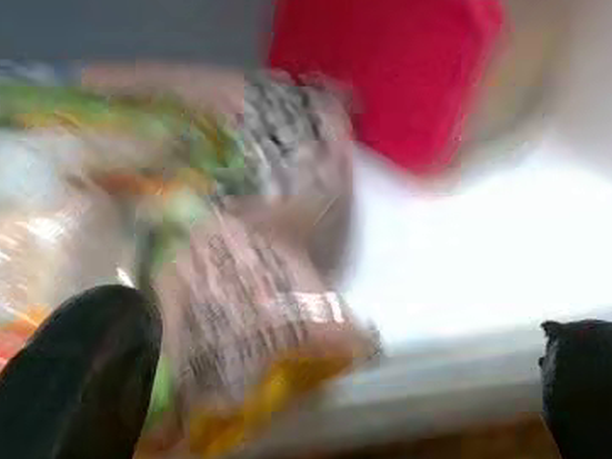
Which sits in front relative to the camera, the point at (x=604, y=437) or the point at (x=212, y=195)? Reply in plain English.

The point at (x=604, y=437) is nearer.

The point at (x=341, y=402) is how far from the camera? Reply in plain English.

Roughly 158 mm from the viewpoint.

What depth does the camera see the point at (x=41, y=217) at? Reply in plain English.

Estimated at 144 mm.

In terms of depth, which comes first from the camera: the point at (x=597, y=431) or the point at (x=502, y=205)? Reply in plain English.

The point at (x=597, y=431) is closest.

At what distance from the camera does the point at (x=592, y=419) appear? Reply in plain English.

That's 86 mm.

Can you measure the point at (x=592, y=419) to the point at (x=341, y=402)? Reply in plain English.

Roughly 79 mm.

